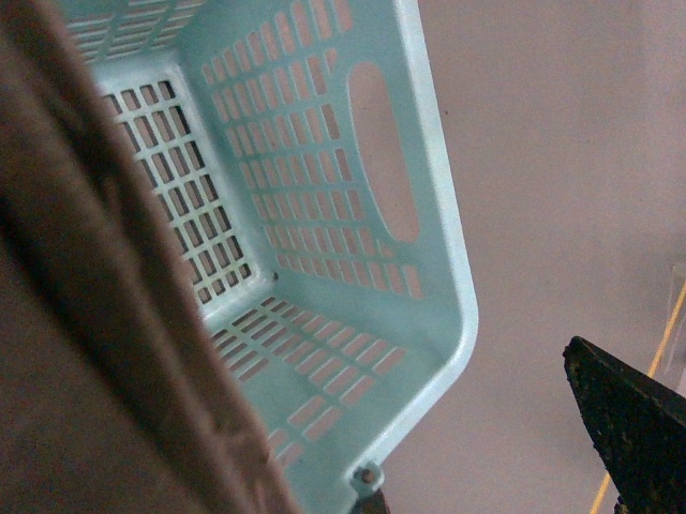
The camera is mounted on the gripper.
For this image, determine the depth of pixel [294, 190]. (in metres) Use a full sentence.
In camera coordinates, pixel [294, 190] has a depth of 0.317 metres.

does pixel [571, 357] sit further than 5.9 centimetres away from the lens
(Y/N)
Y.

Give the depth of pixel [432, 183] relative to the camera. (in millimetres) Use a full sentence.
The camera is separated from pixel [432, 183] by 245 millimetres.

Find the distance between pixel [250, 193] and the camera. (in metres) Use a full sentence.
Seen from the camera, pixel [250, 193] lies at a depth of 0.349 metres.

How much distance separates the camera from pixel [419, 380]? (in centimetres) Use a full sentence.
The camera is separated from pixel [419, 380] by 26.0 centimetres.

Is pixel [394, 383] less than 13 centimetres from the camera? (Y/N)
N.

